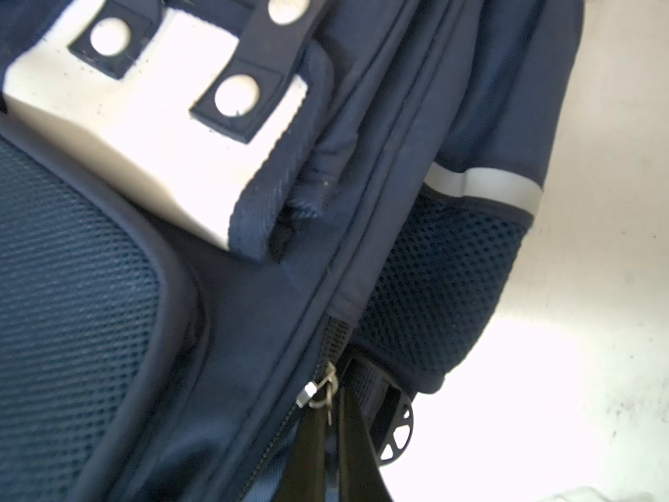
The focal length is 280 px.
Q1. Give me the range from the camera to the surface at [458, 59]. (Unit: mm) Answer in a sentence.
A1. The distance from the camera to the surface at [458, 59] comes out to 96 millimetres.

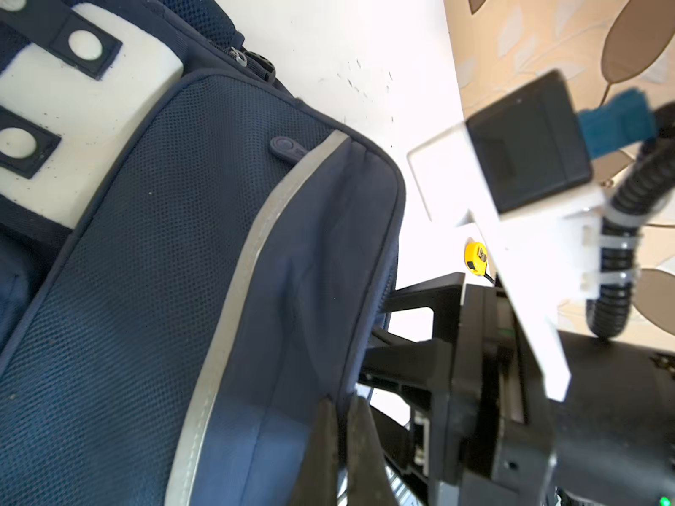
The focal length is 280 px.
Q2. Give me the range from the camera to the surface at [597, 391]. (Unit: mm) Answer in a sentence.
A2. The distance from the camera to the surface at [597, 391] comes out to 99 millimetres.

